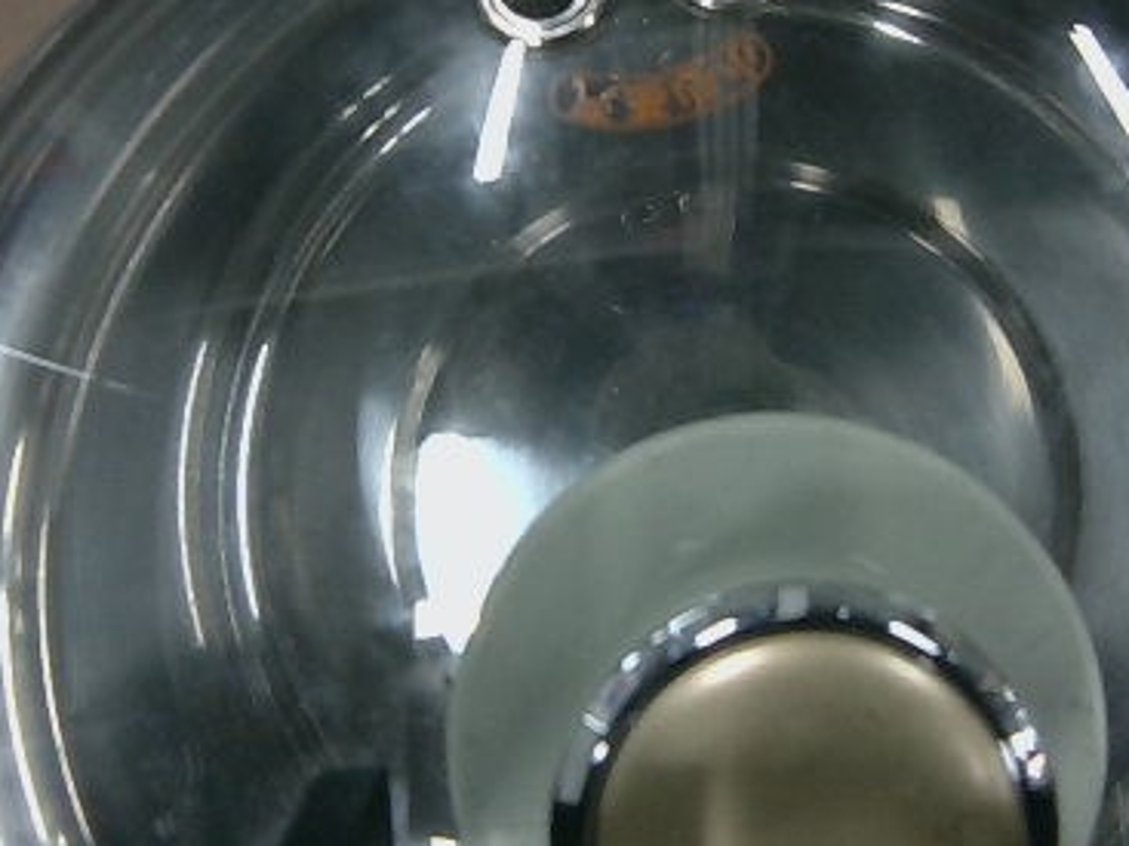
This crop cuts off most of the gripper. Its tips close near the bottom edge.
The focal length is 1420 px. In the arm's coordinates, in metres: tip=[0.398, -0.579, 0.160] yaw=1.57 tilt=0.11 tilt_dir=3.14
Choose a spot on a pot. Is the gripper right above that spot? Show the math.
Pot: at (718, 459)
Spot straight below the gripper: (782, 814)
Gap right in the image: about -0.007 m
Gap up in the image: about 0.042 m
Image right, in the arm's axes = (cos(yaw), sin(yaw)) = (cos(1.57), sin(1.57)) = (0.001, 1.000)
Image up, in the arm's axes = (-sin(yaw), cos(yaw)) = (-1.000, 0.001)
Move = gap right * image right + gap up * image up = -0.007 * (0.001, 1.000) + 0.042 * (-1.000, 0.001) = (-0.042, -0.007) m
Target = tip + move = (0.398, -0.579) + (-0.042, -0.007) = (0.356, -0.586) m
Length of the move = sqrt((-0.042)^2 + (-0.007)^2) = 0.043 m
Lined up (within 0.02 m)? 0.043 >= 0.02, so no
